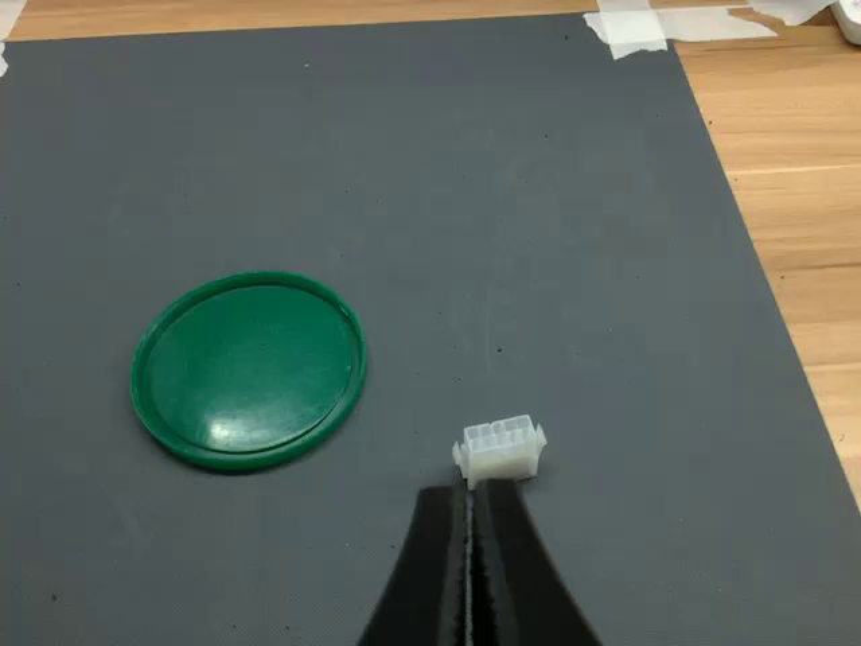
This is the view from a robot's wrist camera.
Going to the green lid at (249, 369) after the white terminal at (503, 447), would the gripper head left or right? Left
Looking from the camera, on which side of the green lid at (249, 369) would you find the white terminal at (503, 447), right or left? Right
